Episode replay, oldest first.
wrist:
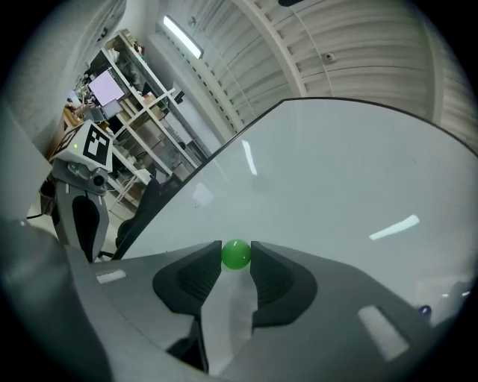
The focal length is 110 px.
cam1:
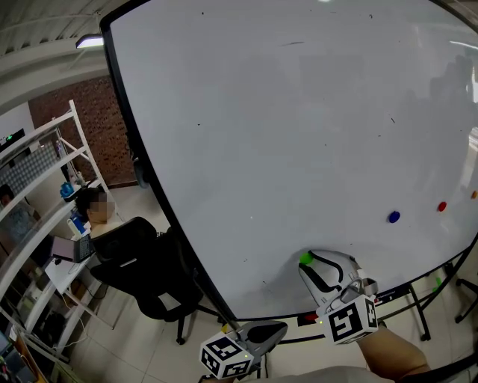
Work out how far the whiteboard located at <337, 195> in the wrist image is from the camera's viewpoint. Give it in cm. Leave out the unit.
11.8
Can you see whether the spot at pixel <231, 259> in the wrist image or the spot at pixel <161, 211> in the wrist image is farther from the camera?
spot at pixel <161, 211> in the wrist image
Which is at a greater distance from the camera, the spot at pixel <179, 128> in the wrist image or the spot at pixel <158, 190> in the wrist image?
spot at pixel <179, 128> in the wrist image
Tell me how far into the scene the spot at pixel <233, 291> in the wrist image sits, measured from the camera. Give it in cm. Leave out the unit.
10.2
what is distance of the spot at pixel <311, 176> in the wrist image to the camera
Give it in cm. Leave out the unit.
15.0
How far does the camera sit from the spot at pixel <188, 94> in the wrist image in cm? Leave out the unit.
204.6
